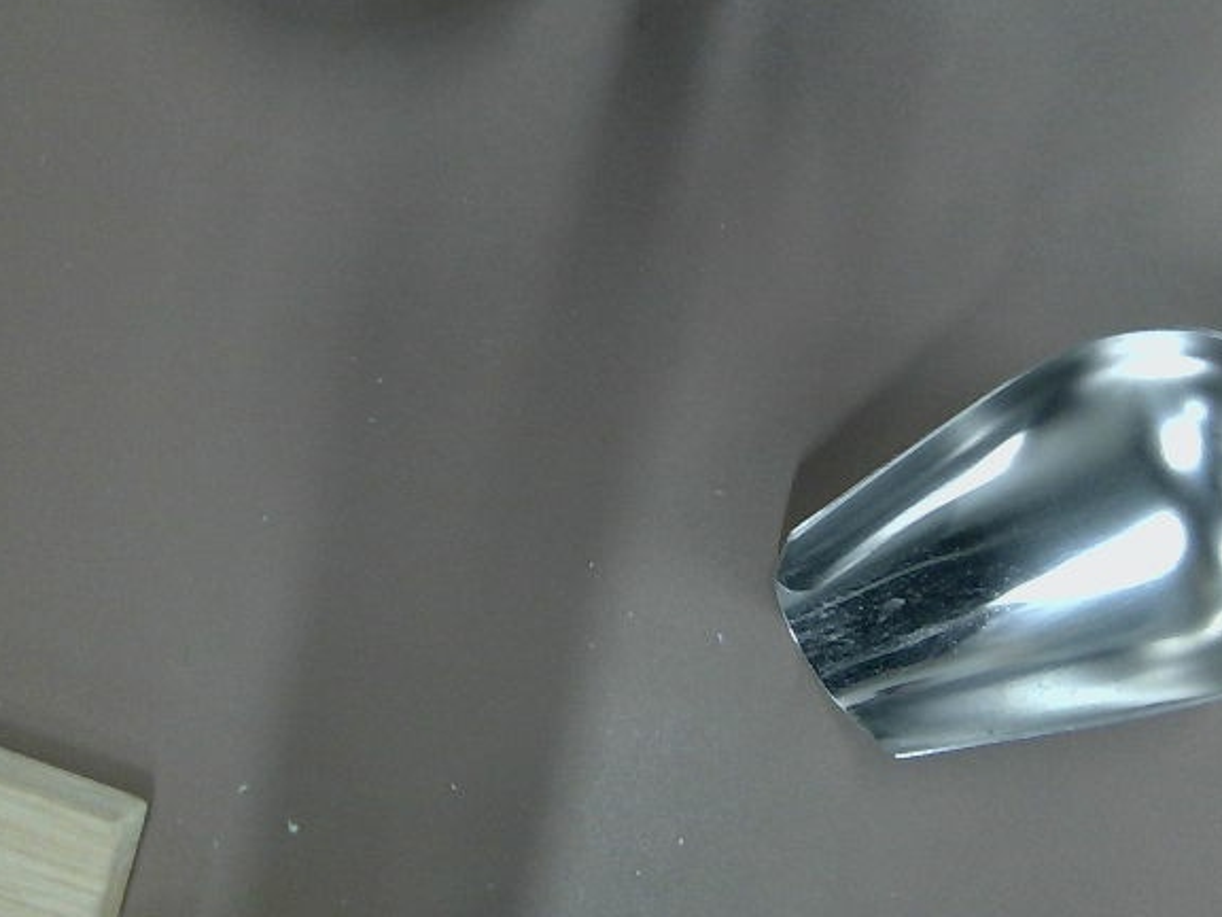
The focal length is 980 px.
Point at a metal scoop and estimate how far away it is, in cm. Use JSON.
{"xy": [1116, 544], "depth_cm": 26.4}
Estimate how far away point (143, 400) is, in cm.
29.2
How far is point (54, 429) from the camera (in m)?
0.29
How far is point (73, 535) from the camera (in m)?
0.29
